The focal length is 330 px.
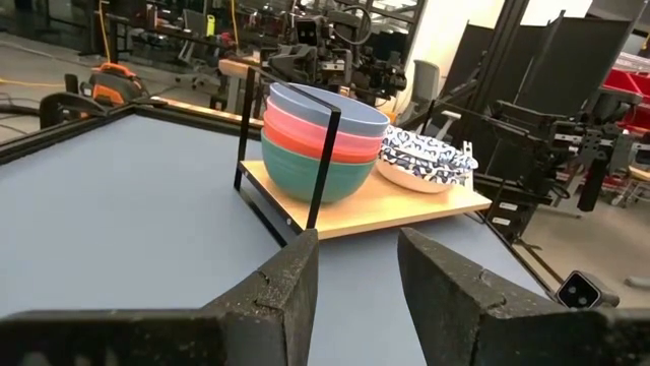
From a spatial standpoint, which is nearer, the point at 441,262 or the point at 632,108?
the point at 441,262

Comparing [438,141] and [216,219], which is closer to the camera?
[216,219]

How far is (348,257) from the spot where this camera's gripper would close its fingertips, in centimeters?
28.8

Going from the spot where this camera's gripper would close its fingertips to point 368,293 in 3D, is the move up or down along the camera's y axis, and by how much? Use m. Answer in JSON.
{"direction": "down", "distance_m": 0.092}

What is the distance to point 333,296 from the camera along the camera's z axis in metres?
0.320

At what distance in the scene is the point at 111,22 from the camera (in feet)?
11.302

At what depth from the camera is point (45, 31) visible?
3814 mm

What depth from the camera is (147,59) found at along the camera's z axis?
12.522 feet

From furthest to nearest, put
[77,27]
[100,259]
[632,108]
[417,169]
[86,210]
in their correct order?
[77,27], [632,108], [417,169], [86,210], [100,259]

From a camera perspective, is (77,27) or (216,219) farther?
(77,27)

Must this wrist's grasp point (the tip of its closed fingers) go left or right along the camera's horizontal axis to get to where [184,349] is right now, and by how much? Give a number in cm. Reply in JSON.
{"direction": "left", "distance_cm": 2.6}

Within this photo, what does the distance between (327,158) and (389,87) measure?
6.016ft

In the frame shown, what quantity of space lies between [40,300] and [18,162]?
0.881ft

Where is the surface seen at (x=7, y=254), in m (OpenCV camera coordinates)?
(-0.261, 0.056, 0.266)

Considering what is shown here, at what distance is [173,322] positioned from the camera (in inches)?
1.37

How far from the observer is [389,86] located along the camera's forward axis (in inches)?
79.79

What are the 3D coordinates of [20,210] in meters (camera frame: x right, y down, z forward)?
(-0.301, 0.024, 0.319)

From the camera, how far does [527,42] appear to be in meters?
3.040

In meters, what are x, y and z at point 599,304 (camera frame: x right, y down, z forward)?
(0.314, 0.137, 0.376)

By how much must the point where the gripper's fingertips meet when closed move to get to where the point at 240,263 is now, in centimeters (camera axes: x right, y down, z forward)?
(-9.8, 5.9, 22.0)

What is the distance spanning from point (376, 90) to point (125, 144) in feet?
5.942

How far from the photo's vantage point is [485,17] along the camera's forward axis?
3537 millimetres

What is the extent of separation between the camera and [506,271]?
0.454 meters

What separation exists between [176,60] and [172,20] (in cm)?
44.7

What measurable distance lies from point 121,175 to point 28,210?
12.5 cm

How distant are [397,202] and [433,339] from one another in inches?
16.60

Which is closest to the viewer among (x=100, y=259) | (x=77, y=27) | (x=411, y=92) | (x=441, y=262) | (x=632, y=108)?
(x=441, y=262)
